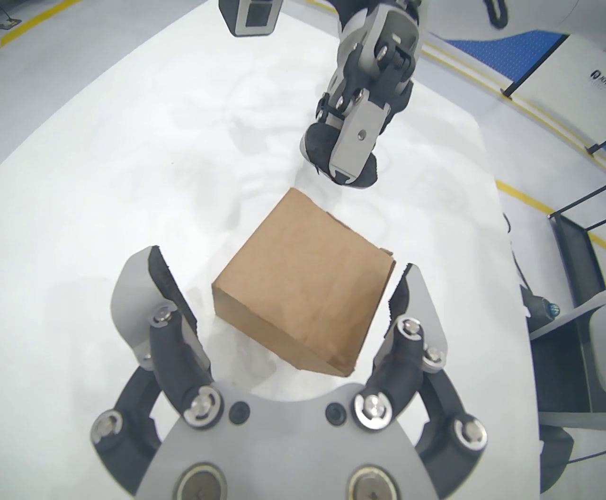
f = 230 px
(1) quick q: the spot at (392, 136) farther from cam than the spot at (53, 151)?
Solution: yes
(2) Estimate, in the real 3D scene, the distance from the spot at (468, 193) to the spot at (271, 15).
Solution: roughly 363 mm
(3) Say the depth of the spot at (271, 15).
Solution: roughly 148 mm
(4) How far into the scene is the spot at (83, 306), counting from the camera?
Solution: roughly 152 mm
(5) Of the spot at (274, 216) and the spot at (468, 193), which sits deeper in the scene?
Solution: the spot at (468, 193)
